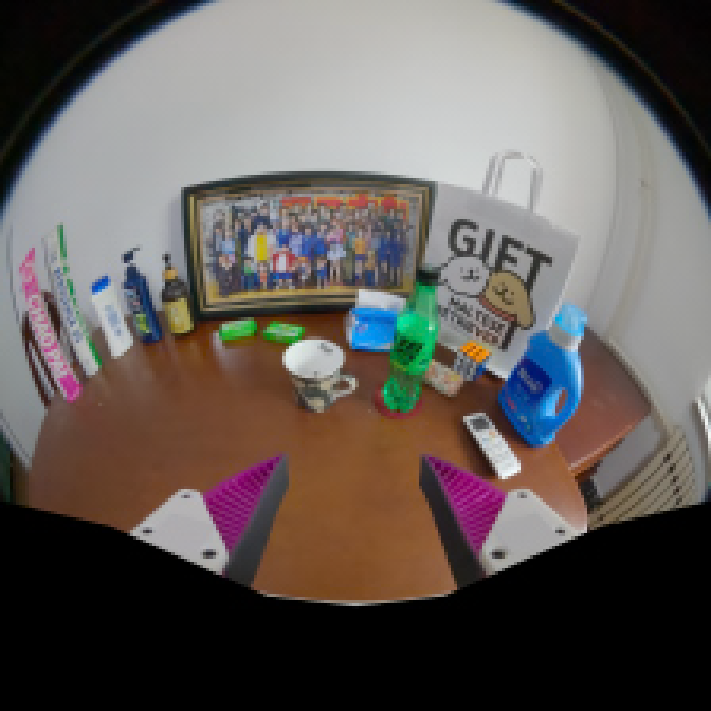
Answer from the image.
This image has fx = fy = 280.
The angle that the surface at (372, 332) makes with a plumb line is 26 degrees.
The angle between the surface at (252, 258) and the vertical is 11 degrees.
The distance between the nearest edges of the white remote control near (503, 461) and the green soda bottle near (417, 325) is 92 mm.
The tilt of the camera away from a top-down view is 51 degrees.
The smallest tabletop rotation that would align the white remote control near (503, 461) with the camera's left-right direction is 77 degrees.
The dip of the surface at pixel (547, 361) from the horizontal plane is 88 degrees.
